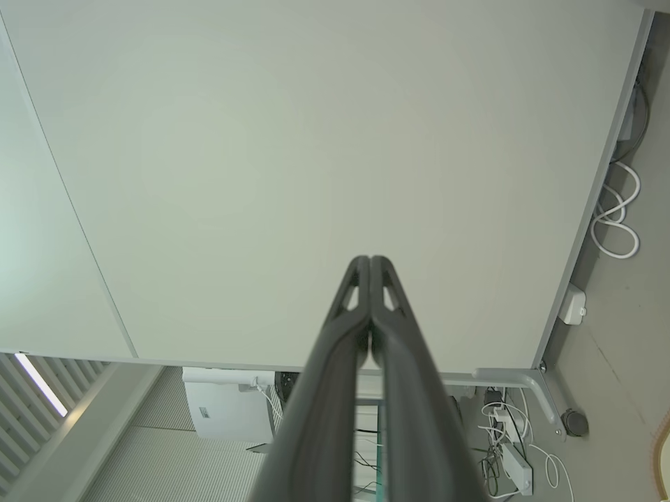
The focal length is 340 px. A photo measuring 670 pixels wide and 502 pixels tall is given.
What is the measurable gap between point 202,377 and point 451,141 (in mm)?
1073

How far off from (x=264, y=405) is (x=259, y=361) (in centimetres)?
33.9

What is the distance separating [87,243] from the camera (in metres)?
0.884

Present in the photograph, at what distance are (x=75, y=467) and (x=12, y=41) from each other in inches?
108.02

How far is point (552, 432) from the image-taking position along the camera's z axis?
3.106ft

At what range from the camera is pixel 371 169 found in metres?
0.702

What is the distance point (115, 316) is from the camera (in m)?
1.004

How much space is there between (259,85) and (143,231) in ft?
1.472

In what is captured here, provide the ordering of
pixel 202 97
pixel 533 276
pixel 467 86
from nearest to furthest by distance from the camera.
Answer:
1. pixel 467 86
2. pixel 202 97
3. pixel 533 276

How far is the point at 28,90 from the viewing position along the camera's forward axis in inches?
27.67

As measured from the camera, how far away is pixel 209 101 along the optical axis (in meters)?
0.674

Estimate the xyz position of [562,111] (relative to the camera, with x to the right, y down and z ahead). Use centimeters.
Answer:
(43.1, -26.6, 59.6)

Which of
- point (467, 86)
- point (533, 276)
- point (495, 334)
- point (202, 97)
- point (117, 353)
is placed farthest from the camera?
point (117, 353)

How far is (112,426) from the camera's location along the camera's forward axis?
261.0 cm

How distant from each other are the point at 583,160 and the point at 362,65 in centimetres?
47.7

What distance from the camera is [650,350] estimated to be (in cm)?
57.8

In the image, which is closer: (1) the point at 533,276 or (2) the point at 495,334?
(1) the point at 533,276

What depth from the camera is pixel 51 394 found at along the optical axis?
252.7 cm

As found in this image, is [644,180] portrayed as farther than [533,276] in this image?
No

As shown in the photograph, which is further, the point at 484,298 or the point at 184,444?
the point at 184,444

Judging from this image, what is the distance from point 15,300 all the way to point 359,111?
3.583 feet

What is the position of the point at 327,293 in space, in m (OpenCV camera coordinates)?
(-0.019, 0.109, 0.882)

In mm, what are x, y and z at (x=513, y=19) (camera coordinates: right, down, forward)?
(301, -395, 537)
